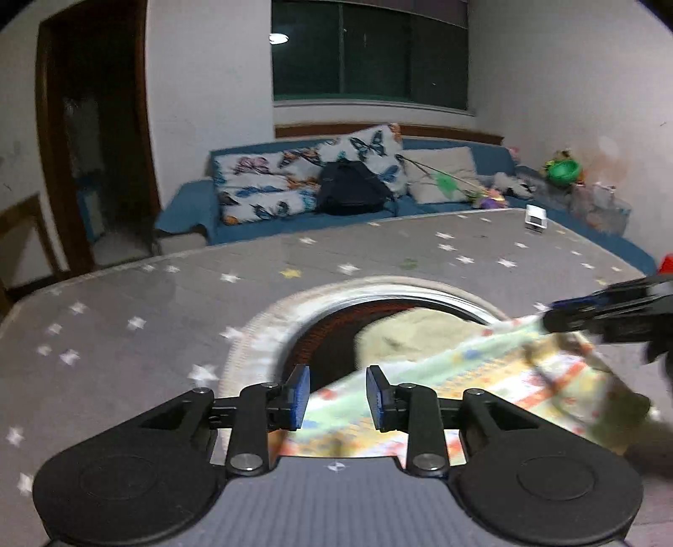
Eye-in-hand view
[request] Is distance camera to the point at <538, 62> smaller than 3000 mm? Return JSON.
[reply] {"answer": true}
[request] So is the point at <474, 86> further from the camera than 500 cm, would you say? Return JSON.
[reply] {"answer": false}
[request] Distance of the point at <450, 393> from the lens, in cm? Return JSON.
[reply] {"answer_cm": 21.6}
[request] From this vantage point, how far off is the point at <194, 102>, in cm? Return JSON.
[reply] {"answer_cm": 144.5}
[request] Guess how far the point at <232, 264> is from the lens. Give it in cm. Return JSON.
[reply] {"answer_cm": 42.2}
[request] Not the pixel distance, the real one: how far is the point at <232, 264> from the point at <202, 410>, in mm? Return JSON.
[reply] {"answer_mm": 366}
